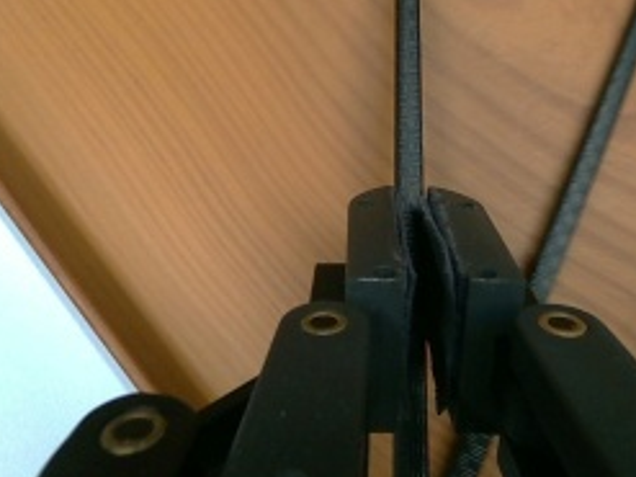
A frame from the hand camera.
As seen in the photo, which lies farther from the camera: the spot at (513, 83) or the spot at (377, 251)? Reply in plain English.

Depth comparison of the spot at (513, 83) and the spot at (377, 251): the farther is the spot at (513, 83).

What distance separates the spot at (377, 251) from the spot at (513, 83)? Reply in plain English.

In the real scene, the spot at (377, 251) and the spot at (513, 83) are separated by 0.070 meters, point to point.

What's the distance to the spot at (493, 199) from the camera position? Reply in plain English.

In camera coordinates, the spot at (493, 199) has a depth of 0.125 meters.

